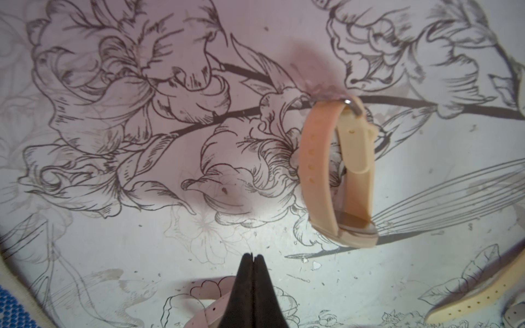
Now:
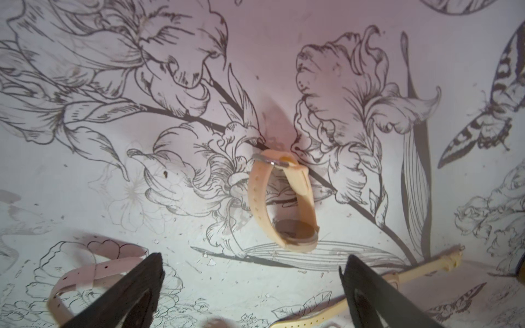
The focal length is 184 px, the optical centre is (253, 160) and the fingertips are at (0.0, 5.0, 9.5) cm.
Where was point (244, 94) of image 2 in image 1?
[261, 56]
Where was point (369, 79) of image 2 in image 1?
out of view
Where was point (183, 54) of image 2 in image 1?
[183, 57]
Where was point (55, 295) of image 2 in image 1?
out of view
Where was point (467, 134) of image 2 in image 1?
out of view
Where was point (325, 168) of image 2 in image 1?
[404, 84]
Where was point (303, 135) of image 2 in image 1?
[353, 60]
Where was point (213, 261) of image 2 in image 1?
[316, 264]
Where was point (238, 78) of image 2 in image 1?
[247, 44]
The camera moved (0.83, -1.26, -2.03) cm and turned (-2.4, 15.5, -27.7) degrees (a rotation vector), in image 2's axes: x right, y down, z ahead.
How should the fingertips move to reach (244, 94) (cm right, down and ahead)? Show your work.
In image 1: (261, 56)
Lens distortion: small
Corrected for the turn = (261, 56) rotated by (2.4, -15.5, 27.7) degrees = (263, 51)
Shift in y = 51 - 94 = -43 px
Pixels from centre = 51 - 160 = -109 px
Depth = (focal length * move down - pixels from centre * move ahead) / shift = (184 * (-1.26) - (-109) * (-2.03)) / (-43) = (-231.84 - 221.27) / (-43) = -453.11 / (-43) = 10.5 cm
Right of the camera ~ -0.5 cm
Down from the camera ~ -3.6 cm
Offset = (right, down, depth) - fingertips = (-0.5, -3.6, 10.5) - (0.0, 5.0, 9.5) = (-0.5, -8.6, 1.0) cm
Is that point where the fingertips would close? no
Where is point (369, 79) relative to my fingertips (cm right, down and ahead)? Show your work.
In image 1: out of view, so can't triangulate
Depth ~ 11.6 cm
Right of the camera ~ 7.3 cm
Down from the camera ~ -4.8 cm
Offset = (right, down, depth) - fingertips = (7.3, -4.8, 11.6) - (0.0, 5.0, 9.5) = (7.3, -9.8, 2.1) cm
Is that point where the fingertips would close? no
